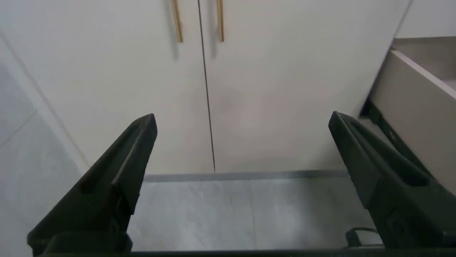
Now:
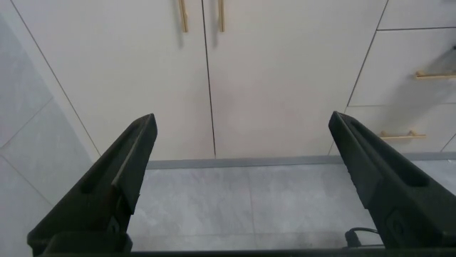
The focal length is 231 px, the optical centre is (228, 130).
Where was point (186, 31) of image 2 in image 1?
[181, 41]
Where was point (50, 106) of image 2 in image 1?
[34, 121]
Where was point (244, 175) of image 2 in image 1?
[245, 188]
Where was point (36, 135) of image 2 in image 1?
[17, 155]
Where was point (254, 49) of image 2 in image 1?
[257, 60]
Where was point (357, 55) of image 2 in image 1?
[371, 65]
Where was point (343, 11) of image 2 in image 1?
[358, 18]
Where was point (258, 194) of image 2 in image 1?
[261, 210]
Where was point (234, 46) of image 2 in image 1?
[235, 57]
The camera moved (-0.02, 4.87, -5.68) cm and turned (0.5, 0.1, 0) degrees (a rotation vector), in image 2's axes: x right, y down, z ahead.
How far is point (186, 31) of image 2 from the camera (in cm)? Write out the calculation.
Match in image 1: (181, 41)
Lens distortion: small
Without the rotation = (181, 41) rotated by (-0.5, -0.1, 0) degrees = (181, 43)
Disparity in y = 43 − 31 = 12 px
Pixels from centre = 43 − 130 = -87 px
Depth = (focal length × move down − pixels from centre × move ahead) / disparity = (231 × 4.87 − (-87) × (-5.68)) / 12 = (1124.97 − 494.16) / 12 = 630.81 / 12 = 52.6 cm
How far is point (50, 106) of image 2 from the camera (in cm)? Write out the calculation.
Match in image 1: (34, 121)
Lens distortion: too large to triangulate
Estimated depth ≈ 62.4 cm
